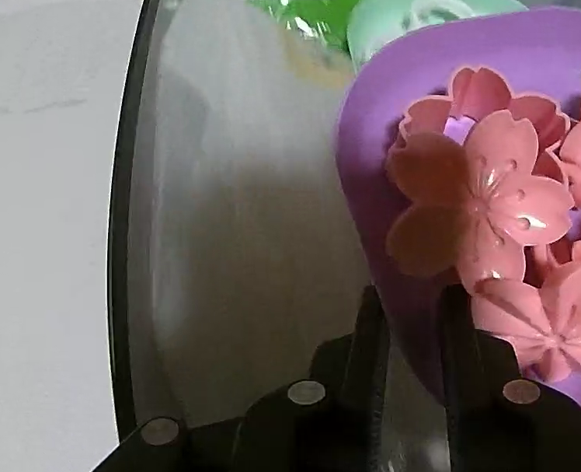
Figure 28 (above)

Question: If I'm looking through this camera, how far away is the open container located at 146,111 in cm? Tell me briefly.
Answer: That's 17.0 cm.

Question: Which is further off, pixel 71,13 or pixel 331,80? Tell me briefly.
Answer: Pixel 71,13, it's more distant.

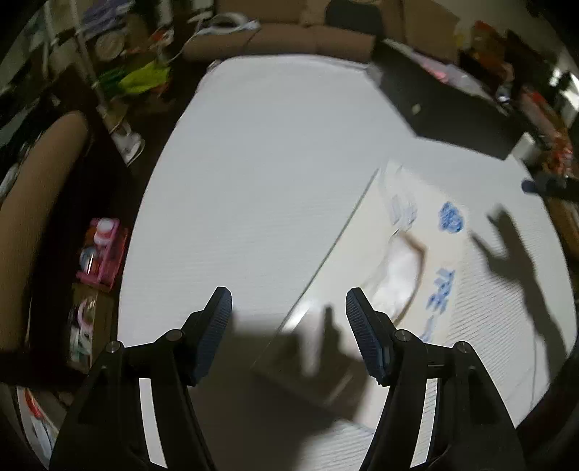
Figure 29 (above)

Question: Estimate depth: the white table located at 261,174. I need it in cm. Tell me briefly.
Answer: About 23.9 cm from the camera.

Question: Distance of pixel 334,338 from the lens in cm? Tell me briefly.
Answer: Estimated at 15.6 cm.

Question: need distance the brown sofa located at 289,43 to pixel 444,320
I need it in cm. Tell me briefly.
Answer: Somewhere around 104.9 cm.

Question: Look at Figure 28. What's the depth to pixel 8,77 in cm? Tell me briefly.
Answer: Its depth is about 27.3 cm.

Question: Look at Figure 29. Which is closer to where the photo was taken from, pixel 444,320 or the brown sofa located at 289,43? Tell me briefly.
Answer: It's pixel 444,320.

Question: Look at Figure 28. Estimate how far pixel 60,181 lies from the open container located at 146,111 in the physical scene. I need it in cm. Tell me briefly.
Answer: Around 12.8 cm, point to point.

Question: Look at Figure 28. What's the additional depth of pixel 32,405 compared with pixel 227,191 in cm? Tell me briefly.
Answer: It's 5.9 cm deeper.

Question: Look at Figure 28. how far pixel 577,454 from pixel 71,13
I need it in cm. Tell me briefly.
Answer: 34.5 cm or so.

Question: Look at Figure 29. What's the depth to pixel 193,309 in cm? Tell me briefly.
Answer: It's 16.7 cm away.

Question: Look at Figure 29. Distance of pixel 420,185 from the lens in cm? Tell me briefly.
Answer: I'd estimate 21.3 cm.

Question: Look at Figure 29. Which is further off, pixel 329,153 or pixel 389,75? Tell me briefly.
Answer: Pixel 389,75 is deeper.

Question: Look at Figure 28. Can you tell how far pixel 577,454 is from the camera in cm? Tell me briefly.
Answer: Roughly 5.7 cm from the viewpoint.

